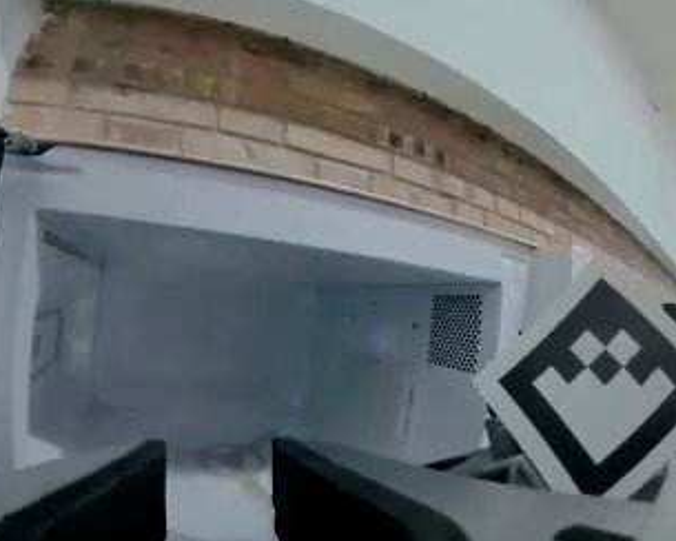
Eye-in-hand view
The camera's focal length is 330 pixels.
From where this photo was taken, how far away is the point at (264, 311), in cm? 42.6 cm
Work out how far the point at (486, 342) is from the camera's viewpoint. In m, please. 0.243 m
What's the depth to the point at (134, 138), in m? 0.424 m
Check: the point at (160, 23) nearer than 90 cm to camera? Yes
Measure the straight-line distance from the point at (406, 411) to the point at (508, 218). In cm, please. 77.5 cm
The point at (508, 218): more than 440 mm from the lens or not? Yes
